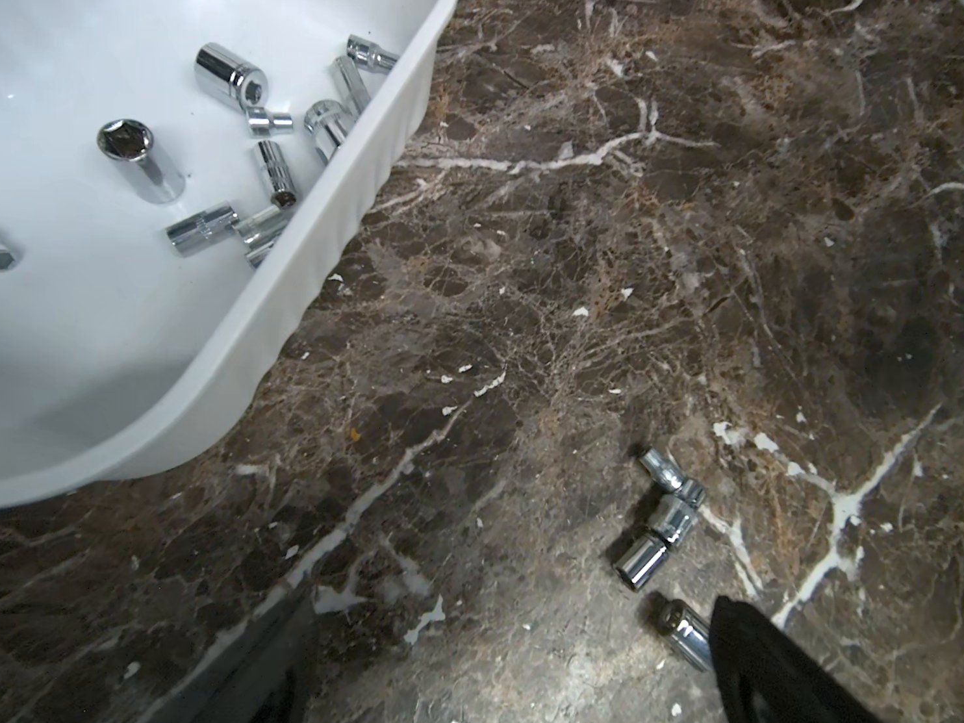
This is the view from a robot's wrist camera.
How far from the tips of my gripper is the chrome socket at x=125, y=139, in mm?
208 mm
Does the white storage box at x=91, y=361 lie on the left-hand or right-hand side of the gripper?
Left
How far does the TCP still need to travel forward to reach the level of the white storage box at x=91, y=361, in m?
0.083 m
